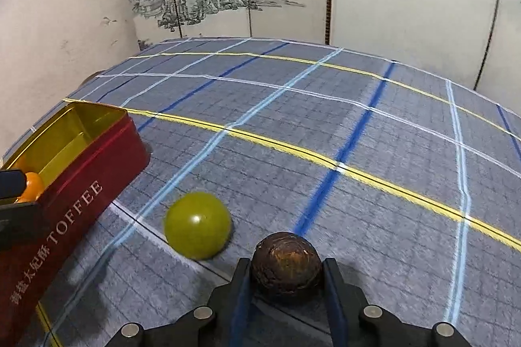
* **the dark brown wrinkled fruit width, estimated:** 3 cm
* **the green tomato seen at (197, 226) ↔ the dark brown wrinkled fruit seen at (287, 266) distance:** 5 cm
